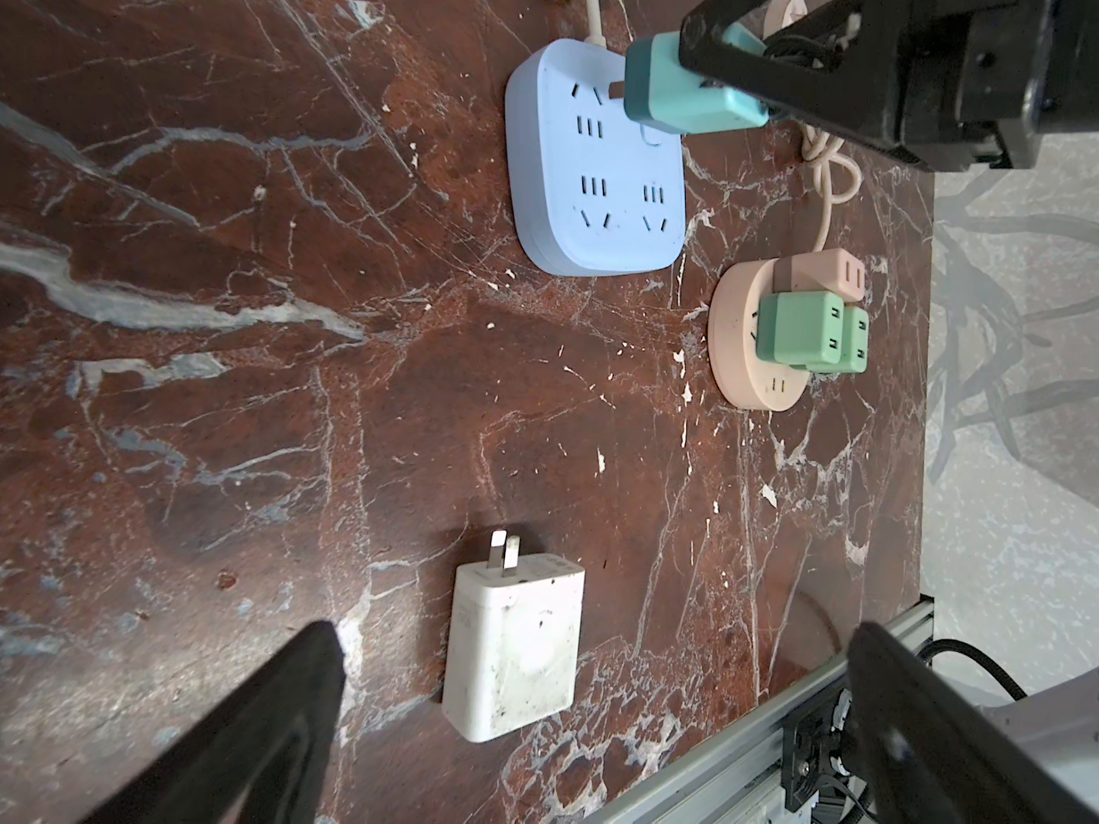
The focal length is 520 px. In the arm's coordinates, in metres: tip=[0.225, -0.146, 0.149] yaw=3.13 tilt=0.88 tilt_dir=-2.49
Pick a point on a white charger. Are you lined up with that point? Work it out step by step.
White charger: pixel (520, 597)
Spot straight below the gripper: (336, 513)
Error right in the image ~ 0.062 m
Error up in the image ~ -0.038 m
Image right, in the arm's axes = (cos(yaw), sin(yaw)) = (cos(3.13), sin(3.13)) = (-1.000, 0.012)
Image up, in the arm's axes = (-sin(yaw), cos(yaw)) = (-0.012, -1.000)
Move = error right * image right + error up * image up = 0.062 * (-1.000, 0.012) + (-0.038) * (-0.012, -1.000) = (-0.062, 0.039) m
New position = tip + move = (0.225, -0.146) + (-0.062, 0.039) = (0.163, -0.107) m
Distance to move = sqrt((-0.062)**2 + 0.039**2) = 0.073 m
Lined up (within 0.02 m)? 0.073 >= 0.02, so no
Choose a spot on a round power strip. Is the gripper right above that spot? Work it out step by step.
Round power strip: pixel (757, 384)
Spot straight below the gripper: (336, 513)
Error right in the image ~ 0.250 m
Error up in the image ~ 0.041 m
Image right, in the arm's axes = (cos(yaw), sin(yaw)) = (cos(3.13), sin(3.13)) = (-1.000, 0.012)
Image up, in the arm's axes = (-sin(yaw), cos(yaw)) = (-0.012, -1.000)
Move = error right * image right + error up * image up = 0.250 * (-1.000, 0.012) + 0.041 * (-0.012, -1.000) = (-0.250, -0.038) m
New position = tip + move = (0.225, -0.146) + (-0.250, -0.038) = (-0.025, -0.184) m
Distance to move = sqrt((-0.250)**2 + (-0.038)**2) = 0.253 m
Lined up (within 0.02 m)? 0.253 >= 0.02, so no
